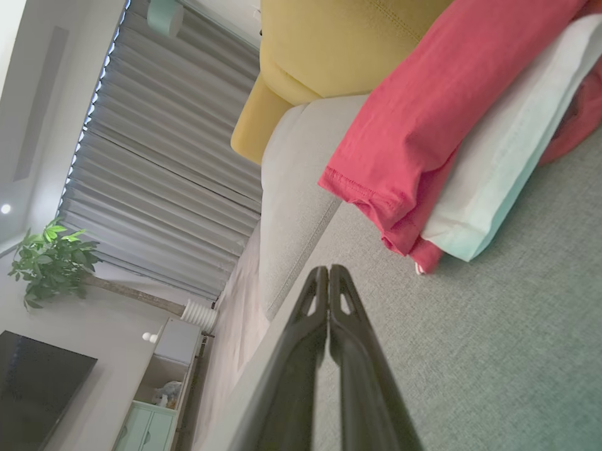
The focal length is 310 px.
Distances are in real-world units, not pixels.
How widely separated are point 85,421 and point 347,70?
2.83 meters

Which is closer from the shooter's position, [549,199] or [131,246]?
[549,199]

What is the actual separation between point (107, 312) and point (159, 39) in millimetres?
2774

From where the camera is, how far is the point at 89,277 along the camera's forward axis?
3.21 meters

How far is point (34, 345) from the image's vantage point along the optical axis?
243.9cm

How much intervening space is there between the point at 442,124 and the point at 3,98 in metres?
3.66

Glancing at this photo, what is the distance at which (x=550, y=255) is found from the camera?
13.1cm

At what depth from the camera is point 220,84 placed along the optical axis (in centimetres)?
343.1

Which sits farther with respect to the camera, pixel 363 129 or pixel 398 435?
pixel 363 129

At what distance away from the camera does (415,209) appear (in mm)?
180

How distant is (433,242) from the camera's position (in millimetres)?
171

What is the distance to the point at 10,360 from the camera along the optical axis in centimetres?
225.9

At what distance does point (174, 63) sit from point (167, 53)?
0.10 metres

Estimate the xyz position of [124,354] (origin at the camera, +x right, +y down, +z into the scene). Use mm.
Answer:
(-1615, 1183, 2844)

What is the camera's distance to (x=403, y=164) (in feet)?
0.57

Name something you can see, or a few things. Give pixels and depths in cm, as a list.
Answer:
- plant (50,261): 287.7 cm
- dark screen (4,389): 206.7 cm

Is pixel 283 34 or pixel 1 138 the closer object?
pixel 283 34

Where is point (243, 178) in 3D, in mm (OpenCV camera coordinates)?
(-667, -539, 3742)
